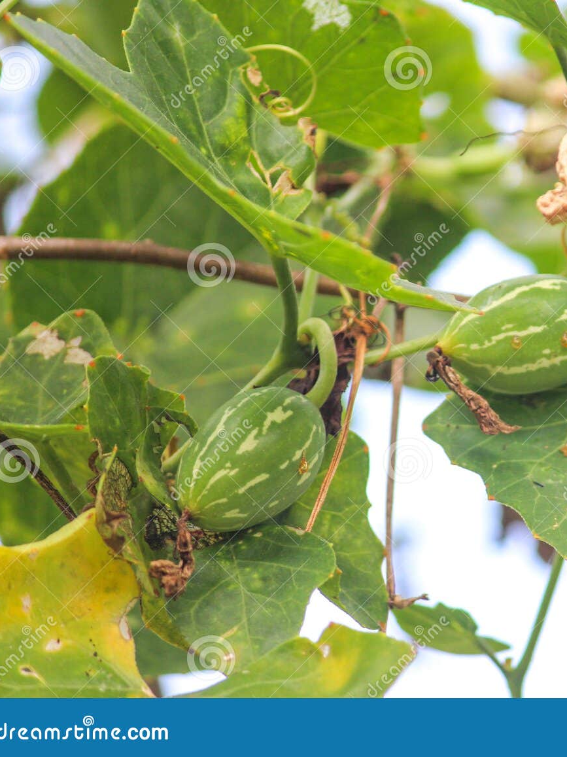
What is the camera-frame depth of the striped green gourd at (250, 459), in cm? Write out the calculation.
Opposite edges: (178, 461), (323, 460)
Real span across the line of sight ≈ 2.7 cm
Span in the image = √((323 - 178)² + (461 - 460)²) = 145 px
Focal length ≈ 2490 px
Depth = focal length · real span / span in the image = 2490 · 2.7 / 145 = 46.4 cm
